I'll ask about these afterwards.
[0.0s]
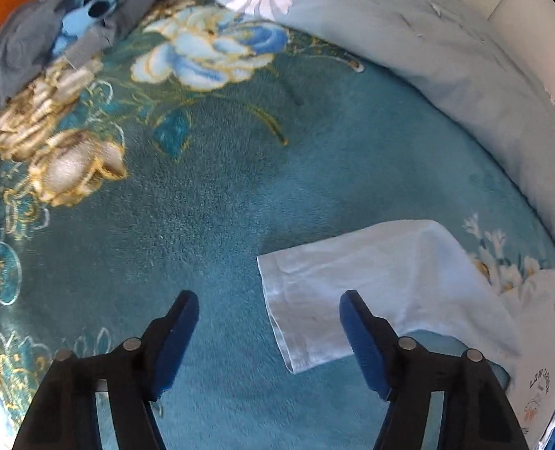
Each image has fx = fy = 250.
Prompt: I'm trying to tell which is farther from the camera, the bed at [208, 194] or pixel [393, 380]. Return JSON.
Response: {"answer": "bed at [208, 194]"}

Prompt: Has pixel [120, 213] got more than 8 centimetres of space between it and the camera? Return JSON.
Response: {"answer": true}

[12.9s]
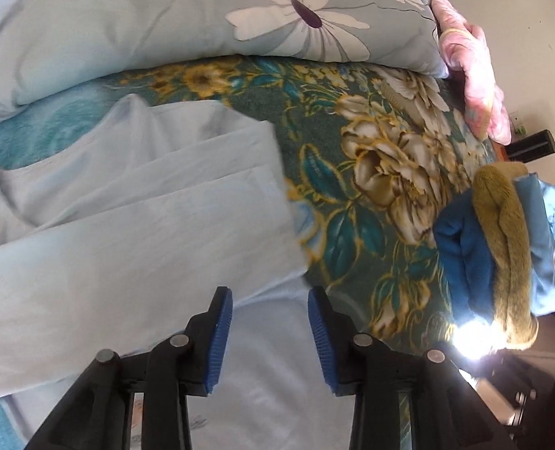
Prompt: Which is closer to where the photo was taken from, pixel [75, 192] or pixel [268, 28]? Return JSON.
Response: {"answer": "pixel [75, 192]"}

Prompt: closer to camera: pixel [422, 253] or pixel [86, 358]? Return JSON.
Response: {"answer": "pixel [86, 358]"}

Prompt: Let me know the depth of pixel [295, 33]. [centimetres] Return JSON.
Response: {"answer_cm": 20.7}

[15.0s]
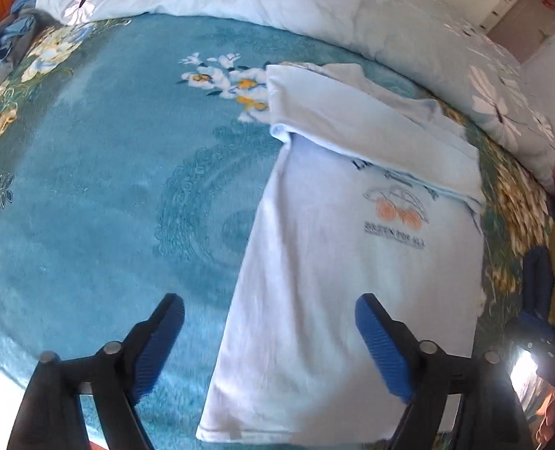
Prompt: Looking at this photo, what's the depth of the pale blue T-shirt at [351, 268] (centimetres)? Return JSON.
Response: {"answer_cm": 23.8}

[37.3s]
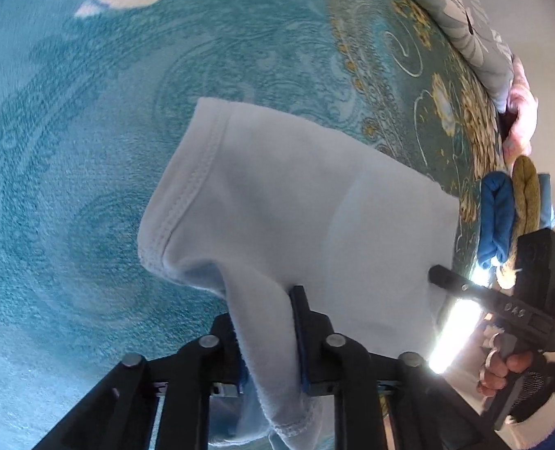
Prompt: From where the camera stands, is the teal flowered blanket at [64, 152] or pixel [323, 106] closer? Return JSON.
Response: {"answer": "teal flowered blanket at [64, 152]"}

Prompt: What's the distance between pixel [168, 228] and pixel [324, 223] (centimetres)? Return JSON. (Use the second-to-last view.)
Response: {"answer_cm": 15.1}

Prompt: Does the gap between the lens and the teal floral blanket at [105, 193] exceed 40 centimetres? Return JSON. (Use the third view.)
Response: {"answer": false}

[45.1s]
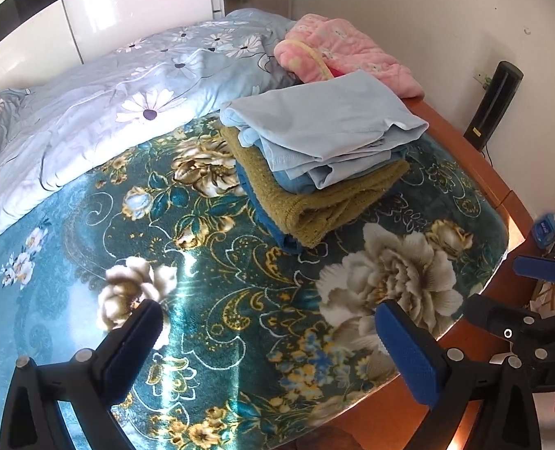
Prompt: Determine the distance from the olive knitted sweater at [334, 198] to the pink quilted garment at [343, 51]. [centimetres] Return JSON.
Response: {"answer_cm": 54.7}

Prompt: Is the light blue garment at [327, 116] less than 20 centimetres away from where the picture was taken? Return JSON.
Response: {"answer": false}

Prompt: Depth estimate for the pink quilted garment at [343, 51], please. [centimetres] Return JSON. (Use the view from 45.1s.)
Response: {"answer_cm": 56.6}

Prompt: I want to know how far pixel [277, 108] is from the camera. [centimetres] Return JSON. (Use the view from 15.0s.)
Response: {"answer_cm": 26.5}

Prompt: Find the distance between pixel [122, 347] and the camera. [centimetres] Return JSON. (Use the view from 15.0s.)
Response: {"answer_cm": 6.5}

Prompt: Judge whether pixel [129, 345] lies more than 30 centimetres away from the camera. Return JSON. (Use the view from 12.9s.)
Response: {"answer": false}

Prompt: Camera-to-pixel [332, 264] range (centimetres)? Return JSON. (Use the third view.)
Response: {"answer_cm": 23.5}

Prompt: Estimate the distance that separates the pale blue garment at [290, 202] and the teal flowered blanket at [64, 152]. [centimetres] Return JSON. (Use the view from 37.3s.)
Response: {"answer_cm": 13.0}

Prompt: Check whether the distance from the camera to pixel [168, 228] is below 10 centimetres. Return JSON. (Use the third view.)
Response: {"answer": false}

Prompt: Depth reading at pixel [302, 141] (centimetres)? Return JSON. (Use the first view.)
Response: {"answer_cm": 21.1}

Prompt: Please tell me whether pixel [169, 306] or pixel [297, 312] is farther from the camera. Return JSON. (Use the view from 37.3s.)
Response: {"answer": "pixel [169, 306]"}

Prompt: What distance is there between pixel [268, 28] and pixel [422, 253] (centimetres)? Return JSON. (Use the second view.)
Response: {"answer_cm": 29.9}

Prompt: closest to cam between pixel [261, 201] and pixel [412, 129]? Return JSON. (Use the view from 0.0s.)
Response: {"answer": "pixel [261, 201]"}

